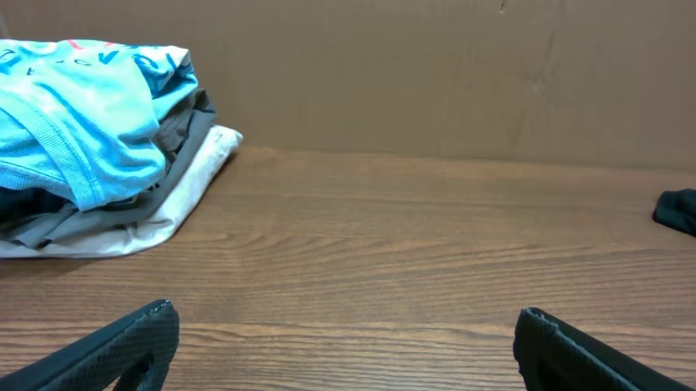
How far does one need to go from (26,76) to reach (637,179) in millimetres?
876

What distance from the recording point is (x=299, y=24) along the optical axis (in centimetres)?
51.4

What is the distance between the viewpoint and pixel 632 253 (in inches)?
17.08

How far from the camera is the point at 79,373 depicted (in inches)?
2.45

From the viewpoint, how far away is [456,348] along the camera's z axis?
0.959 feet

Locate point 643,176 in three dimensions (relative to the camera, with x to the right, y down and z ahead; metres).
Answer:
(0.551, -0.038, 0.655)

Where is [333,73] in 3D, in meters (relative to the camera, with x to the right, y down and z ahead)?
(-0.025, -0.194, 0.555)

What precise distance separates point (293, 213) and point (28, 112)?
261mm

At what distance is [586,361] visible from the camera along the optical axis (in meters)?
0.068

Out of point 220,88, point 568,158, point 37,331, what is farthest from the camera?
point 568,158

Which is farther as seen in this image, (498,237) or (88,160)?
(498,237)

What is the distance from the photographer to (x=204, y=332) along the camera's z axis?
0.926 feet

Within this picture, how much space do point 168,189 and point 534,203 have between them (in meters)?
0.491

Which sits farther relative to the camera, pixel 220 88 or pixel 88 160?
pixel 220 88

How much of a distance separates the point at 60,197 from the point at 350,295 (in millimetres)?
277

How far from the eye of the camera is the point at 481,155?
0.654 meters

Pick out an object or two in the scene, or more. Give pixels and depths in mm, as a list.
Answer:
- brown cardboard wall (436,75): 569 mm

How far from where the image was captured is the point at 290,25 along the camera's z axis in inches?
20.22
